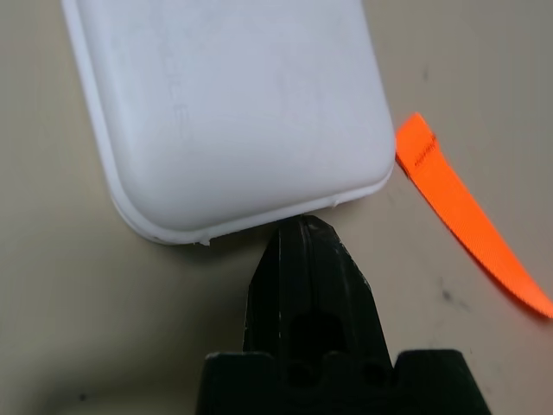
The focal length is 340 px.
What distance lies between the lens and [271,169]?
0.304 ft

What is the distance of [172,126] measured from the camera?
0.283ft

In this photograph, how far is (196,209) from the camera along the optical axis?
0.286ft

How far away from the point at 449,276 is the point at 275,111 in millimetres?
115

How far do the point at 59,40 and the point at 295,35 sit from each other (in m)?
0.07

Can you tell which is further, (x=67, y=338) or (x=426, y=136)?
(x=426, y=136)

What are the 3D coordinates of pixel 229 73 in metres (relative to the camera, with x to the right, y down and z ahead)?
(-0.011, -0.036, 0.092)

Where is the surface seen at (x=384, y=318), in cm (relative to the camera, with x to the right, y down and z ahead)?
(4.6, 4.5, 13.6)

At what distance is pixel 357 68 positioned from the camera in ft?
0.35

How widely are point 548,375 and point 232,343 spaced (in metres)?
0.17

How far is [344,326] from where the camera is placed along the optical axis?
73 mm

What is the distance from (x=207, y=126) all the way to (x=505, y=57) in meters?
0.19

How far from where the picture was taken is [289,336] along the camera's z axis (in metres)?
0.07

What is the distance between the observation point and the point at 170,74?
3.46 inches

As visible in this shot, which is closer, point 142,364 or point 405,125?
point 142,364

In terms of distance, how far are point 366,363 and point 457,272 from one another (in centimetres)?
11.6

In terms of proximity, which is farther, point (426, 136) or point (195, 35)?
point (426, 136)

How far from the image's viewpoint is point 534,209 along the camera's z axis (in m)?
0.18

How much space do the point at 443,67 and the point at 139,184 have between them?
16.2 cm

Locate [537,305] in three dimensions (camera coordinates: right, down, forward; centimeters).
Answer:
(13.6, 5.1, 17.1)

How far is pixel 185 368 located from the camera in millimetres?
100
